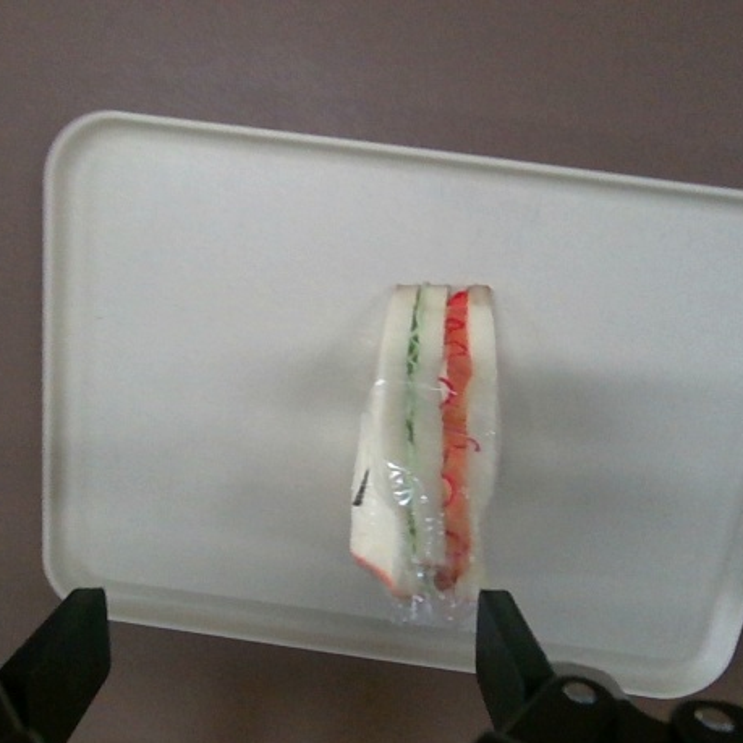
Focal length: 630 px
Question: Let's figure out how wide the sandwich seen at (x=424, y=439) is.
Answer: 0.059 m

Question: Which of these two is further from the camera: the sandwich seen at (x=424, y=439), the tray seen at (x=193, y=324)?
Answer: the tray

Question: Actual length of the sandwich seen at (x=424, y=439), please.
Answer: 0.140 m

